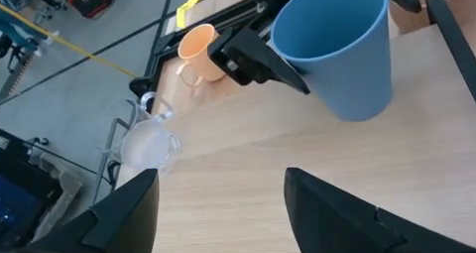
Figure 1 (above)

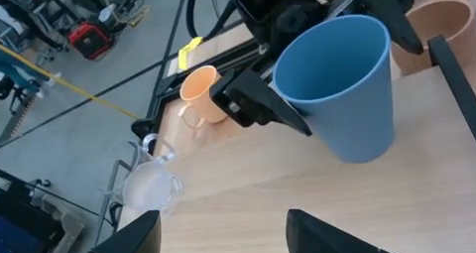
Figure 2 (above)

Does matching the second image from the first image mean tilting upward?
yes

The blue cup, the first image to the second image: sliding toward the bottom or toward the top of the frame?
toward the bottom

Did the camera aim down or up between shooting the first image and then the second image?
up

